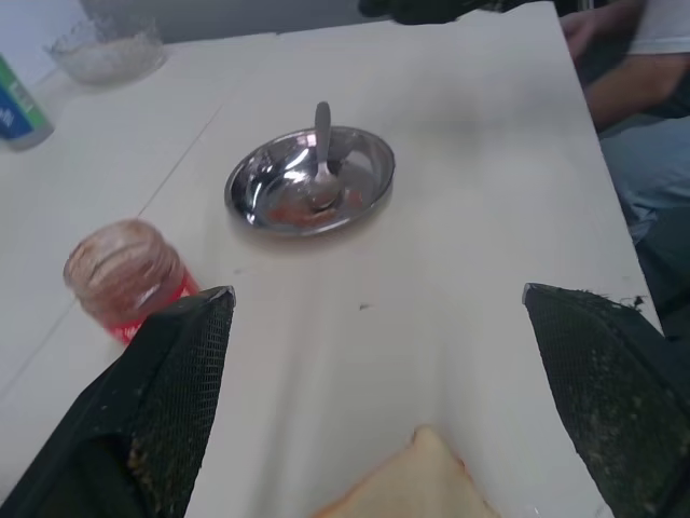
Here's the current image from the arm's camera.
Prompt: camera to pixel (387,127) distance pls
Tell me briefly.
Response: Its depth is about 16.4 inches.

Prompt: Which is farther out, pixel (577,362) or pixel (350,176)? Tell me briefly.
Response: Pixel (350,176) is the farther one.

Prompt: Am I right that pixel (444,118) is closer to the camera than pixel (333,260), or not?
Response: Nope.

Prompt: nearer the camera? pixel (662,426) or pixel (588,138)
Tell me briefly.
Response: That would be pixel (662,426).

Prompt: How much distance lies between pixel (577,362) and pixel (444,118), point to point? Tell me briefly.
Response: I'd say 14.6 inches.

